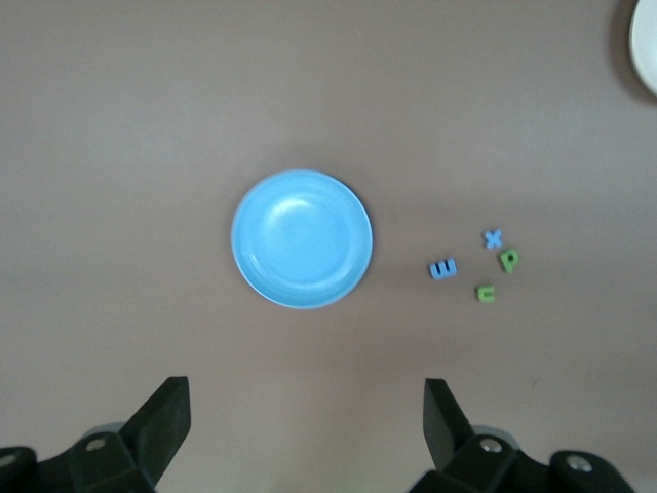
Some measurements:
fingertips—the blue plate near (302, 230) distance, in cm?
around 43.5 cm
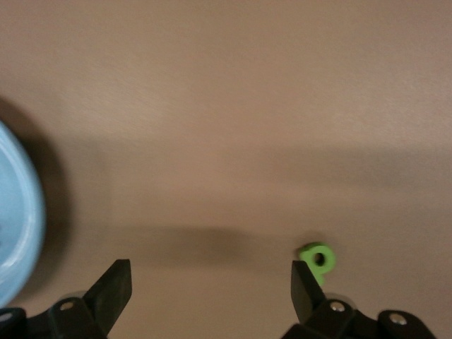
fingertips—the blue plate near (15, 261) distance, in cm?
around 17.2 cm
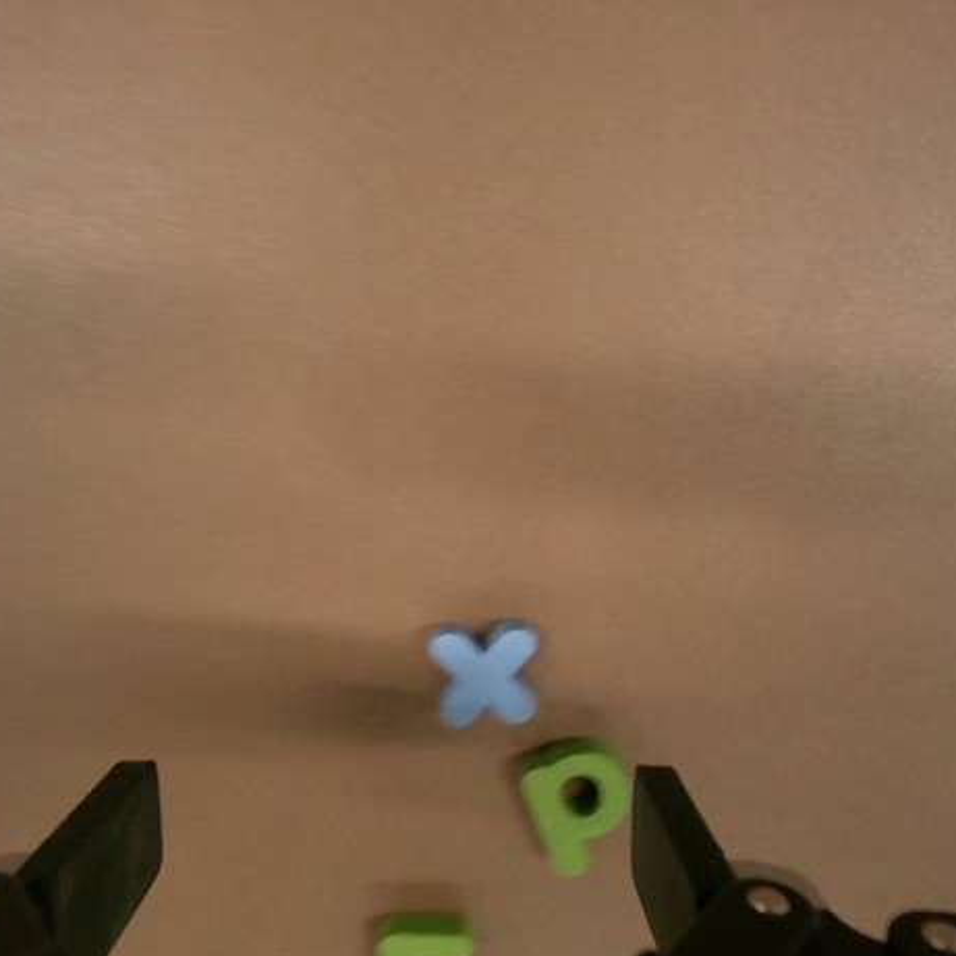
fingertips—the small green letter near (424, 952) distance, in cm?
around 6.9 cm
